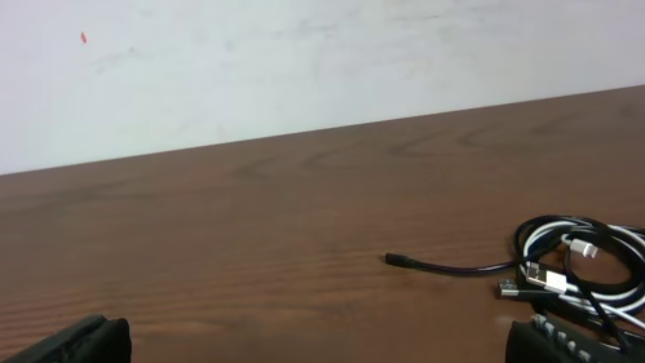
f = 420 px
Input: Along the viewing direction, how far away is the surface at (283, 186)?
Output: 19.3 inches
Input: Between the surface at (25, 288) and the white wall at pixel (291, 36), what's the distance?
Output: 16.2 inches
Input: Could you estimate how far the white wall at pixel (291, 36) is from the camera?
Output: 22.0 inches
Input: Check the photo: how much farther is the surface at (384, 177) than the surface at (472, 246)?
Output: 4.7 inches
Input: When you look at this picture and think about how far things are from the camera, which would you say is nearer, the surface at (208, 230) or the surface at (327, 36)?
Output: The surface at (208, 230)
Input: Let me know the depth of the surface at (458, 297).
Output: 12.5 inches
